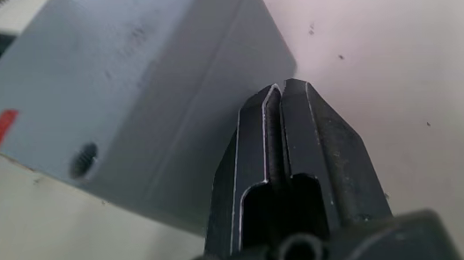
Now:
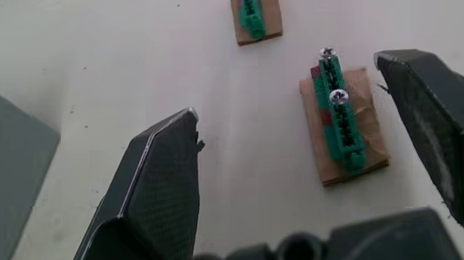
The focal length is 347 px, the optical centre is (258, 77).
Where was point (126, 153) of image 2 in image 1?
on the gripper
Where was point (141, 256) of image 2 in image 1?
on the gripper
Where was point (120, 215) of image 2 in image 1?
on the gripper
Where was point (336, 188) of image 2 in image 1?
out of view
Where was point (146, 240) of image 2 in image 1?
on the gripper
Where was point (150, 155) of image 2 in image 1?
on the gripper
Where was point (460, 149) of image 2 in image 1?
on the gripper
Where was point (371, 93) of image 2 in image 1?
out of view
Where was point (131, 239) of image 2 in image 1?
on the gripper
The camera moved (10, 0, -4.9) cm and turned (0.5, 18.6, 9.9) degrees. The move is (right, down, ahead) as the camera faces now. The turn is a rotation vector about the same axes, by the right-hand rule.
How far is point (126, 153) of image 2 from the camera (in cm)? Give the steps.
Match in image 1: it moves with the camera, so can't triangulate
Depth by eye ~ 7.7 cm
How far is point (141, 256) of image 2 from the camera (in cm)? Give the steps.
Match in image 1: it moves with the camera, so can't triangulate
Depth by eye ~ 6.7 cm
